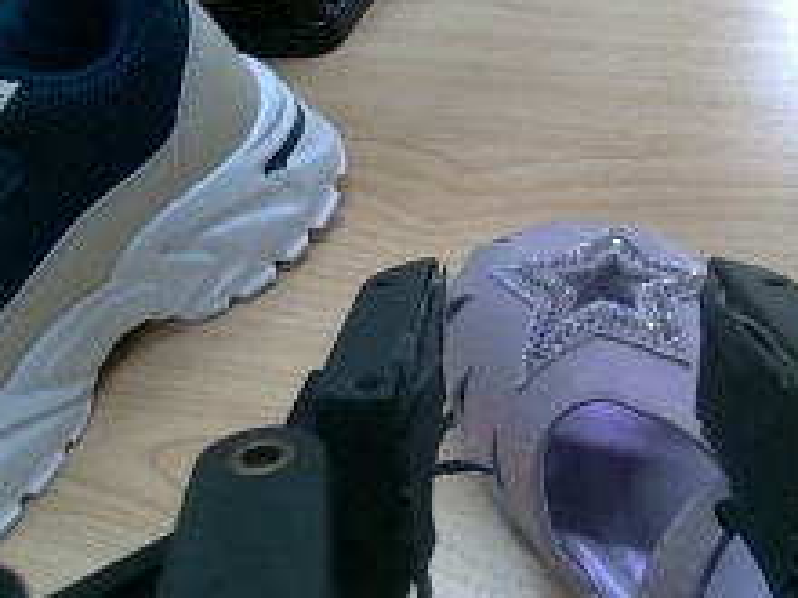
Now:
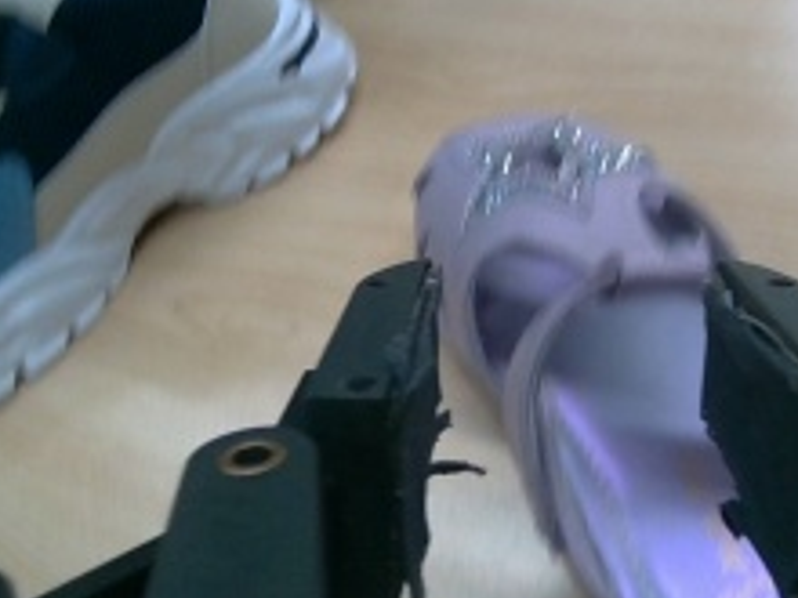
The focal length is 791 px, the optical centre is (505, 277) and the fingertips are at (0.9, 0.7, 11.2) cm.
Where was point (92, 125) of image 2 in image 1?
[46, 252]
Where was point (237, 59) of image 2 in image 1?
[215, 160]
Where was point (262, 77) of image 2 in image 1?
[244, 178]
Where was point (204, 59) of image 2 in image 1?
[177, 163]
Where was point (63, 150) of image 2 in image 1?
[12, 286]
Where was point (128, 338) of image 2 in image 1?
[95, 504]
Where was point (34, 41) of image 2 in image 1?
out of view
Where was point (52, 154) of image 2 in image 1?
out of view
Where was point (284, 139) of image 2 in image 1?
[270, 247]
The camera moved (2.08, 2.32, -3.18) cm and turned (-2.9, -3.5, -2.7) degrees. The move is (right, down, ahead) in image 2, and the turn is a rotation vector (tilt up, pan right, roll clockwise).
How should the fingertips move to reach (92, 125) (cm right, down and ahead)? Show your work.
Match in image 1: (46, 252)
Lens distortion: small
With the camera's turn undone = (46, 252) rotated by (2.9, 3.5, 2.7) degrees = (110, 193)
Disparity in y = 193 − 125 = 68 px
Pixels from centre = 193 − 277 = -84 px
Depth = (focal length × move down − pixels from centre × move ahead) ÷ disparity = (791 × 2.32 − (-84) × (-3.18)) ÷ 68 = (1835.12 − 267.12) ÷ 68 = 1568 ÷ 68 = 23.1 cm
Right of the camera ≈ -12.2 cm
Down from the camera ≈ -4.5 cm
Offset = (right, down, depth) − fingertips = (-12.2, -4.5, 23.1) − (0.9, 0.7, 11.2) = (-13.1, -5.2, 11.9) cm
Between the fingers? no
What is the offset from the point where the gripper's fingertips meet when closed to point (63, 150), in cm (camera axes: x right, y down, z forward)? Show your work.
Match in image 1: (12, 286)
Lens distortion: small
With the camera's turn undone = (12, 286) rotated by (2.9, 3.5, 2.7) degrees = (77, 225)
Disparity in y = 225 − 150 = 75 px
Pixels from centre = 225 − 277 = -52 px
Depth = (focal length × move down − pixels from centre × move ahead) ÷ disparity = (791 × 2.32 − (-52) × (-3.18)) ÷ 75 = (1835.12 − 165.36) ÷ 75 = 1669.76 ÷ 75 = 22.3 cm
Right of the camera = (x − centre x) × depth ÷ focal length = (63 − 505) × 22.3 ÷ 791 = -12.5 cm
Down from the camera = (y − centre y) × depth ÷ focal length = (150 − 277) × 22.3 ÷ 791 = -3.6 cm
Offset = (right, down, depth) − fingertips = (-12.5, -3.6, 22.3) − (0.9, 0.7, 11.2) = (-13.4, -4.3, 11.1) cm
Between the fingers? no
